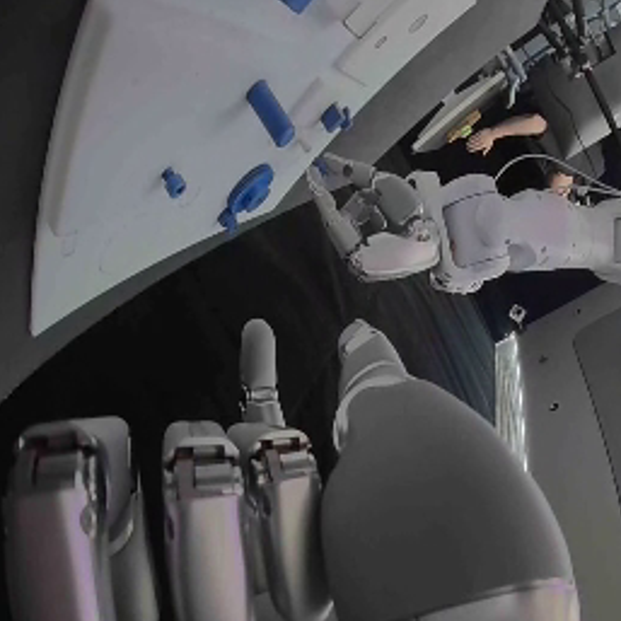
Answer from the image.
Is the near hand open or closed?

The near hand looks open, with nothing held between its fingers and thumb.

What distance separates the spot at pixel x=578, y=329 from the camera? I need it in cm. Just the number.

200.3

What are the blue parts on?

They are on a smooth white surface.

From the camera, how far is the spot at pixel x=455, y=312? I need it in cm. Just the number.

212.8

Say the depth of the spot at pixel x=182, y=117. I need it in cm. Just the number.

17.3

How far away does the spot at x=177, y=80 sit from the point where this was shot? I need it in cm. Just the number.

14.7

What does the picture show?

A robot hand in the foreground and a second robot hand reaching toward blue parts on a white surface, with a person's arm in the background.

